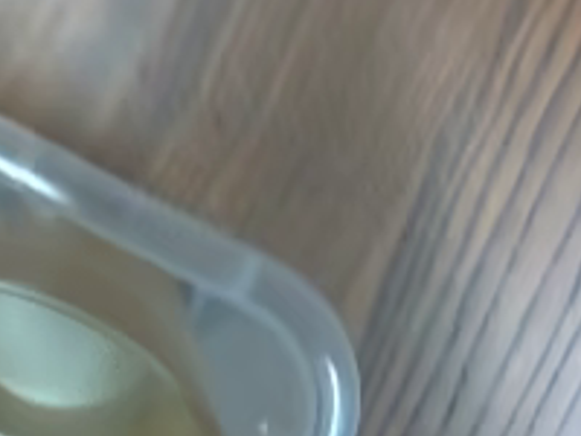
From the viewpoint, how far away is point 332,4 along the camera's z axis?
0.290m

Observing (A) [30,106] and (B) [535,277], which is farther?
(B) [535,277]

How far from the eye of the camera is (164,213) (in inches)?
11.56

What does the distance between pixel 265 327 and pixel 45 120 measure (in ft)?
0.312

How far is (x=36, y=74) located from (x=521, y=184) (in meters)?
0.153

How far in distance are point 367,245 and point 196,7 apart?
9.1 cm

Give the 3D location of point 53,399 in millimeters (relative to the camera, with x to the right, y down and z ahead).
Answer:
(-76, 58, 295)

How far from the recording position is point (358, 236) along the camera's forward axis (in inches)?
11.89

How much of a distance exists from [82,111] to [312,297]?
0.093 meters

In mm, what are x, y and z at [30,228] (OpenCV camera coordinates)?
(-82, 3, 288)

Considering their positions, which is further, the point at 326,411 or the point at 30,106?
the point at 326,411

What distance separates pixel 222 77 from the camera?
28.9 centimetres

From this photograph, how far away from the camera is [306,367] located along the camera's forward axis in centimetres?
30.7

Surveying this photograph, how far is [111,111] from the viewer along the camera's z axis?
0.287 m

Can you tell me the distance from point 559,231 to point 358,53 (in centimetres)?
8.3

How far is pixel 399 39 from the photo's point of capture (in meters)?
0.294

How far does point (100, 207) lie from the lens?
0.291 meters

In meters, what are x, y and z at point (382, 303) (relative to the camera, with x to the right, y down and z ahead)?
(0.027, 0.027, 0.306)

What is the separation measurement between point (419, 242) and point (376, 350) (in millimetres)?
37

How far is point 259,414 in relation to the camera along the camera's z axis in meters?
0.308
